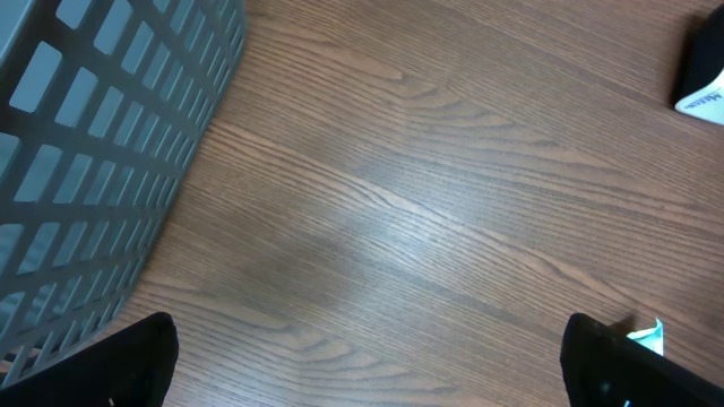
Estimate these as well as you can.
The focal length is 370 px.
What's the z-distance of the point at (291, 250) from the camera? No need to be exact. 37 cm
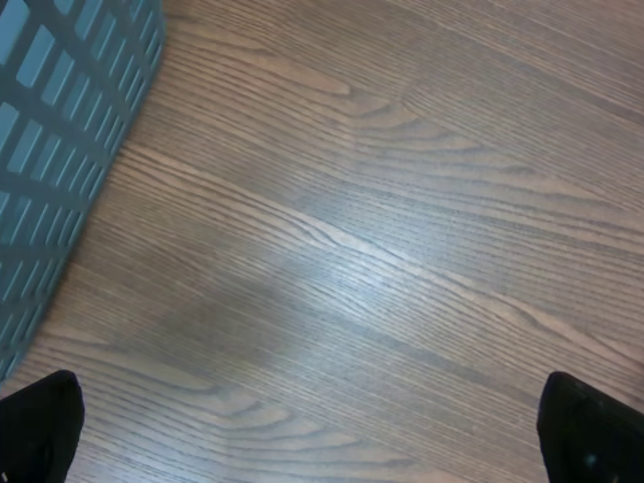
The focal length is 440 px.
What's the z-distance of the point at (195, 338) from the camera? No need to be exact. 36 cm
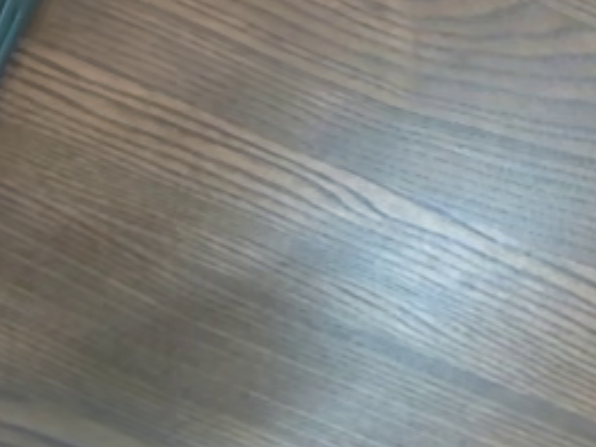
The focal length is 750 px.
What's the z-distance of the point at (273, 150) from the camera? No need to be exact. 37 cm
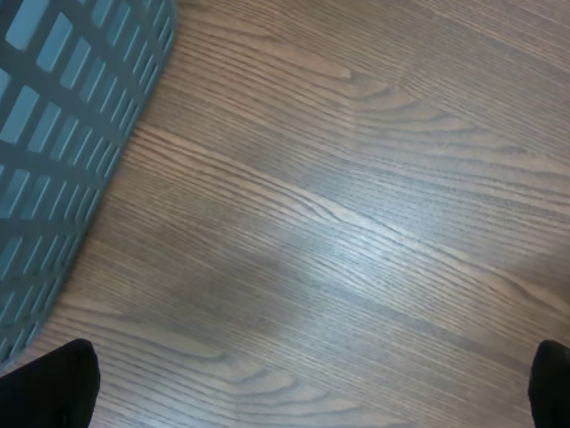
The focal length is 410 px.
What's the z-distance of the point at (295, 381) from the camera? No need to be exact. 37 cm
